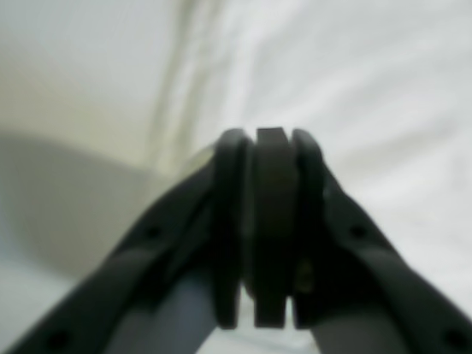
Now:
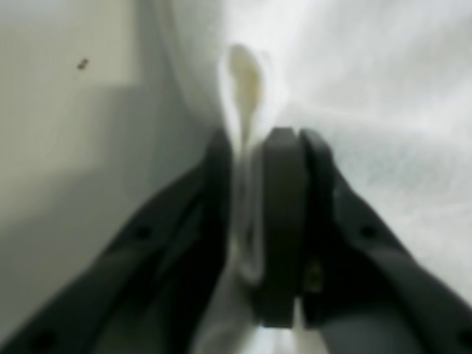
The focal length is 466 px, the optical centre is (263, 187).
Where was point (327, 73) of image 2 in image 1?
hidden
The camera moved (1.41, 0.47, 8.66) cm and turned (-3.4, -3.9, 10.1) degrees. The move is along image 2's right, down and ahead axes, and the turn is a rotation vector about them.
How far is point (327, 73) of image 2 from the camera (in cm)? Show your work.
Match in image 1: hidden, so can't triangulate
Estimated depth ≈ 12.5 cm
